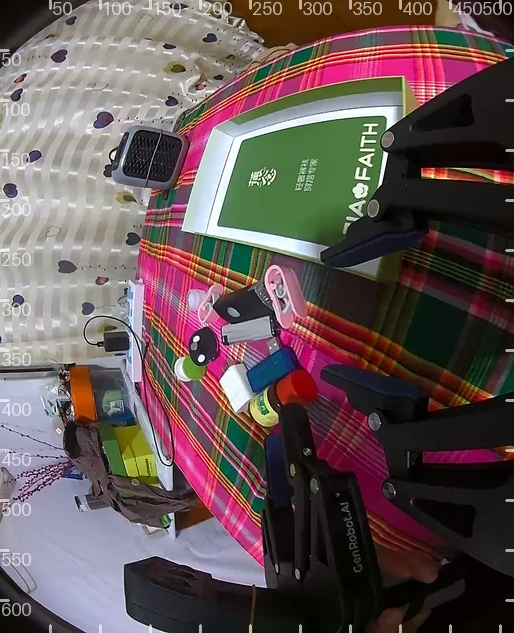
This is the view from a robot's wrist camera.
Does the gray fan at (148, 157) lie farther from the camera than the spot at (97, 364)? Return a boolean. false
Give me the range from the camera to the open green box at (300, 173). I'd estimate 18.5cm.
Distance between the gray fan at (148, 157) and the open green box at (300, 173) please Straight line: 31.7cm.
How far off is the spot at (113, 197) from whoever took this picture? I'd estimate 55.5cm.
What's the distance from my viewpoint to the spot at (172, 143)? The spot at (172, 143) sits about 33.4cm away.
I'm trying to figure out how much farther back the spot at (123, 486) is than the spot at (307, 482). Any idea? Around 38.6cm deeper.
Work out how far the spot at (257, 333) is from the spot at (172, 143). About 38.7cm.
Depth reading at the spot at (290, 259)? That's 20.2cm.
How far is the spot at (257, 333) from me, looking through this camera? Its depth is about 21.9cm.
